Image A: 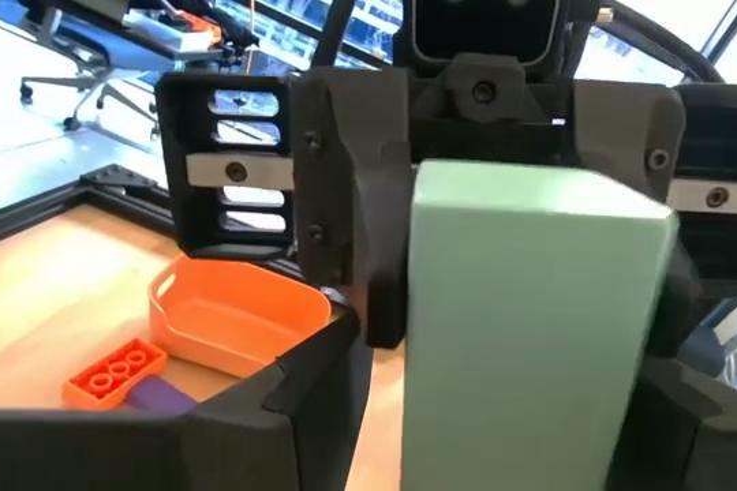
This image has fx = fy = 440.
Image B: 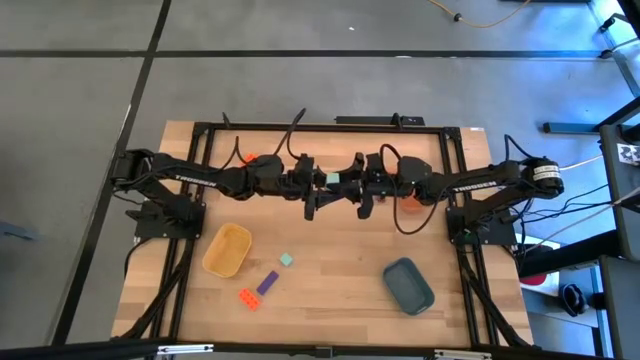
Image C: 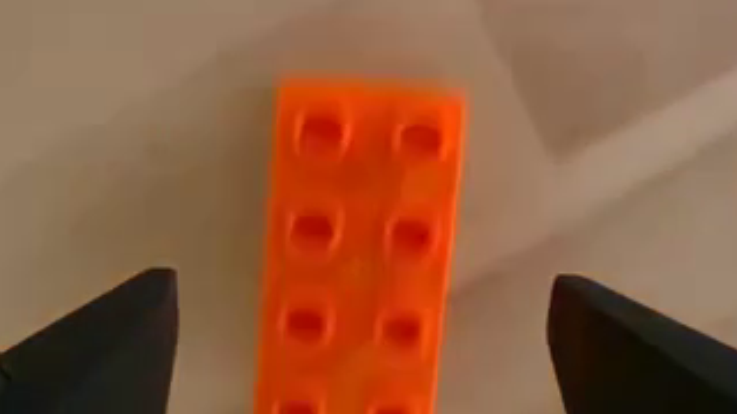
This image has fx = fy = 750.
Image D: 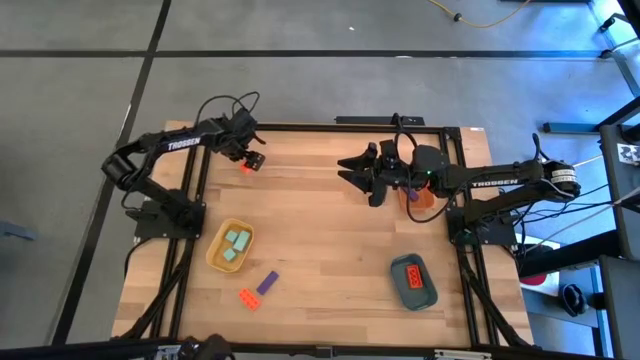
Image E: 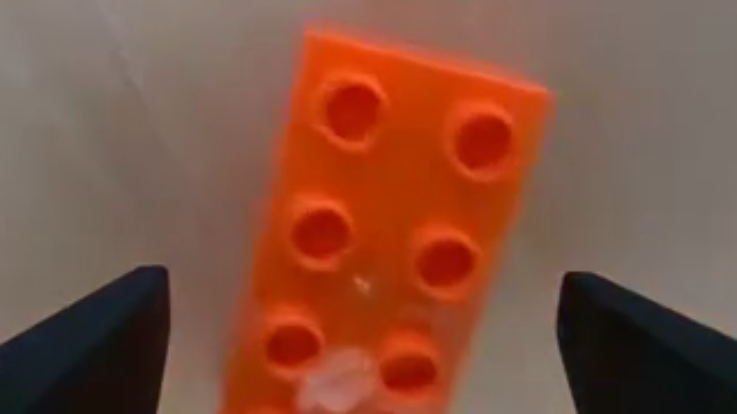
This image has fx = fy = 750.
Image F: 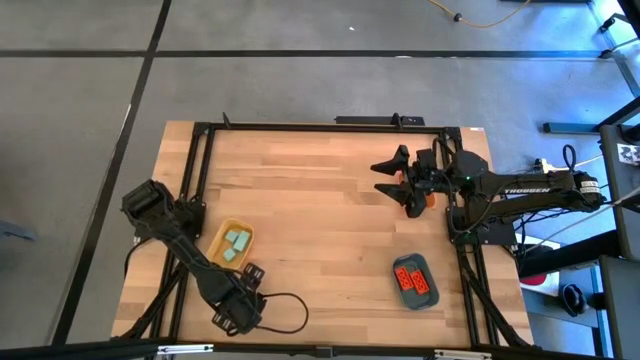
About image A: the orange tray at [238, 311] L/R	left
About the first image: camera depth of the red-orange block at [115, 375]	0.341m
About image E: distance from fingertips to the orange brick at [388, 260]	0.008m
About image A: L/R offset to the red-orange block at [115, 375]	left: 0.248m
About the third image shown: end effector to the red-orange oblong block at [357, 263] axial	0.023m
